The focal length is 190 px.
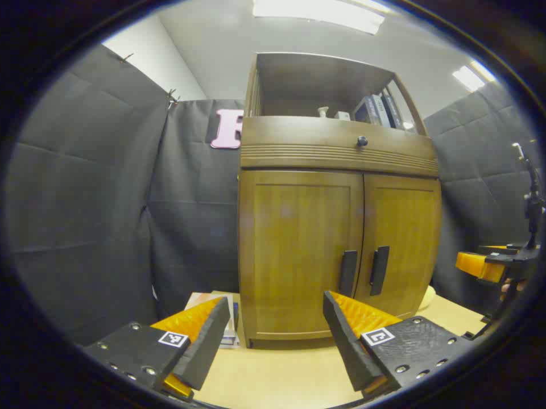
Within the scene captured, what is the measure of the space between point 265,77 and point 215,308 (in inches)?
37.99

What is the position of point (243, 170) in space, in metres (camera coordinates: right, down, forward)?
(-0.074, -0.097, 0.438)

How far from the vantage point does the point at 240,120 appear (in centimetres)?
109.0

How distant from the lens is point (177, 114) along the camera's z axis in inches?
40.75

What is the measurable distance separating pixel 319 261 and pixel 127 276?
91.1 cm

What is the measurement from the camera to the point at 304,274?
42.3 cm

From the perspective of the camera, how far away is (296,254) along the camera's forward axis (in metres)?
0.425

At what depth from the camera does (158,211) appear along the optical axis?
91.3 centimetres

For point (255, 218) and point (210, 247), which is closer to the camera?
point (255, 218)

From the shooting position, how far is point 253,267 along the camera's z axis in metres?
0.422

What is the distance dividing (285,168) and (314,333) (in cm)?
56.4

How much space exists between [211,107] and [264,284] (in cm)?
129.4

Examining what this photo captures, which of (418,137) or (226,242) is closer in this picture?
(418,137)

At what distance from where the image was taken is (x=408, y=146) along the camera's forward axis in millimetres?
421

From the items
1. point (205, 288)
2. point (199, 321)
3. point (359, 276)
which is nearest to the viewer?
point (199, 321)

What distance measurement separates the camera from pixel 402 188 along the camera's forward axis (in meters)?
0.427

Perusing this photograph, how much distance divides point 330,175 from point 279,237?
215 millimetres

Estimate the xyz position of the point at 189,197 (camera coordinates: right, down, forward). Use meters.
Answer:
(-0.487, -0.044, 0.984)

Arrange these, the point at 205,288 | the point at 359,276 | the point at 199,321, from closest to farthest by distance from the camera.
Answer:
the point at 199,321 → the point at 359,276 → the point at 205,288

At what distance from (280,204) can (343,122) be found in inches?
12.67

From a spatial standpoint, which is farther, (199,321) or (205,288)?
(205,288)

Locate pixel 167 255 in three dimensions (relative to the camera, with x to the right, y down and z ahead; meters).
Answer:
(-0.614, 0.334, 0.893)

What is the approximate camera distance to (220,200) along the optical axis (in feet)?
3.368
